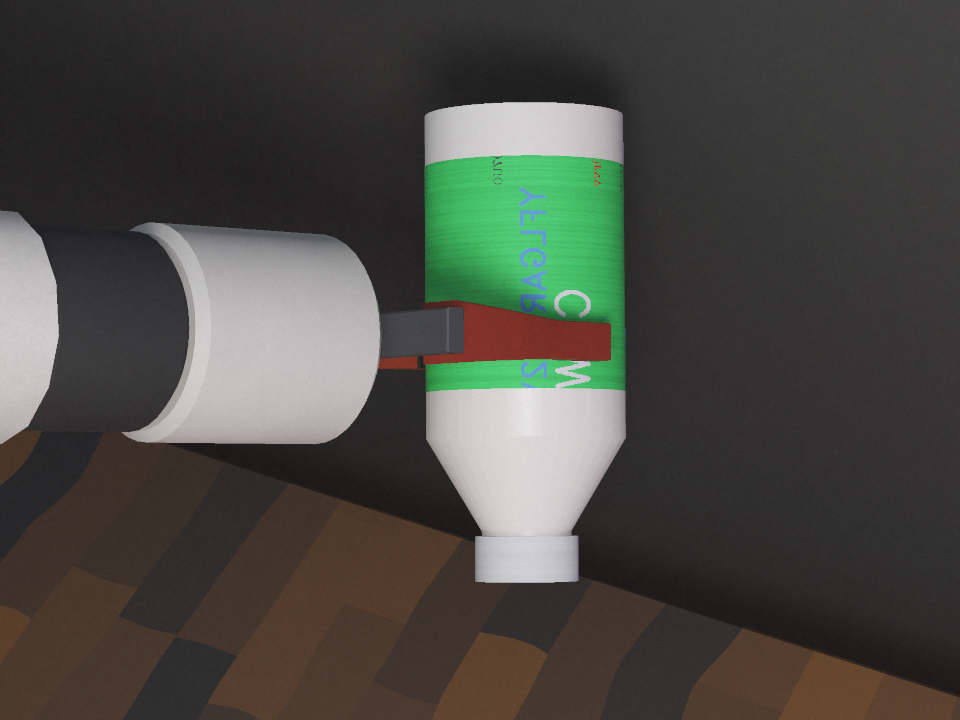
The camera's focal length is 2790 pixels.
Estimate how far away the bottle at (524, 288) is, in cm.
79.0
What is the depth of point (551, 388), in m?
0.782
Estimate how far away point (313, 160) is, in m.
0.978
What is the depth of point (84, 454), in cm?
109.7
